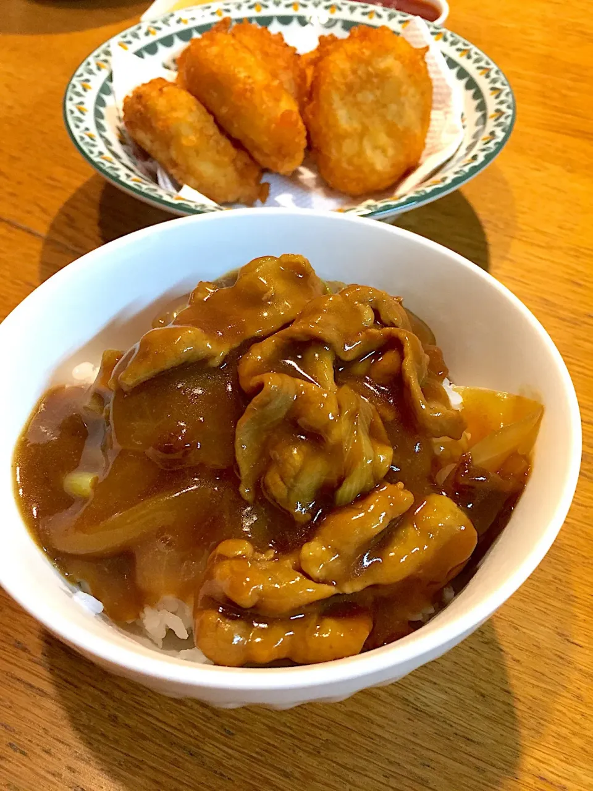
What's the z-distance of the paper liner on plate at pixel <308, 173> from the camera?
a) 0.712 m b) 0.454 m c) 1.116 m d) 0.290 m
b
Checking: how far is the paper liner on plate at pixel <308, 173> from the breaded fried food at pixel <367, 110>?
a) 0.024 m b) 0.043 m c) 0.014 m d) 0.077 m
b
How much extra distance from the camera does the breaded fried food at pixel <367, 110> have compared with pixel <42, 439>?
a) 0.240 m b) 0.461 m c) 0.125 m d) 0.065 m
c
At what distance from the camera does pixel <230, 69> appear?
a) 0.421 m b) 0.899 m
a
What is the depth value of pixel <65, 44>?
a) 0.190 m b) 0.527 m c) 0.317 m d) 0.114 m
b
